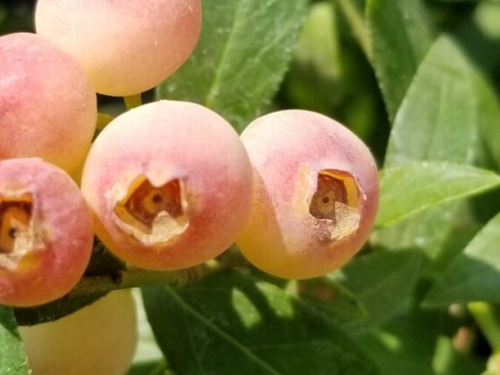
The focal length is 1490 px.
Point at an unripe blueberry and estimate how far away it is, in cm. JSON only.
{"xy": [167, 185], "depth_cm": 11.3}
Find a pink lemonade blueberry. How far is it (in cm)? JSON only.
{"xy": [121, 11], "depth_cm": 12.2}
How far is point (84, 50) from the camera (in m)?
0.123
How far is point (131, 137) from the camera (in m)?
0.114
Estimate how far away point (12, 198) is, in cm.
11.1
